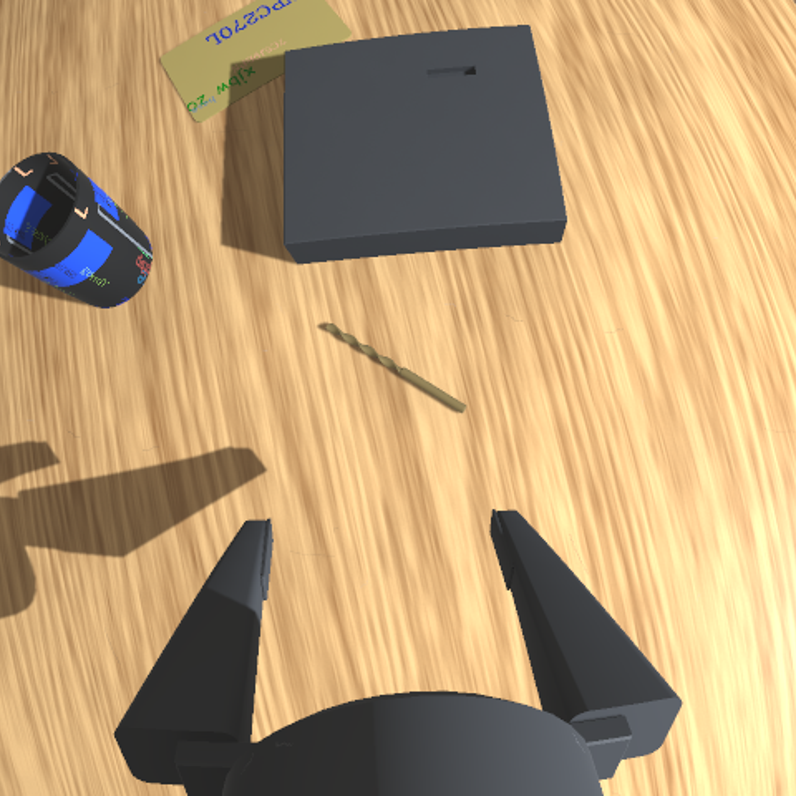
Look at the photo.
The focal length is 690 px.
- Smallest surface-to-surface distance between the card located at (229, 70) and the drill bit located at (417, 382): 121 millimeters
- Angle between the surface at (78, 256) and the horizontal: 89 deg
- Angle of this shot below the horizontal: 78 deg
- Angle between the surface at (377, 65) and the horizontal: 0 deg
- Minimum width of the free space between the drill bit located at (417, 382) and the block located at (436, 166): 27 millimeters
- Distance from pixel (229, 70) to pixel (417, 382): 180 millimeters
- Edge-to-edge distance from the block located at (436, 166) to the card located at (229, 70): 7 millimeters
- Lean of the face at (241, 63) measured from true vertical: 90 deg
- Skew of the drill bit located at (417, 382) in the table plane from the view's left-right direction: 33 deg
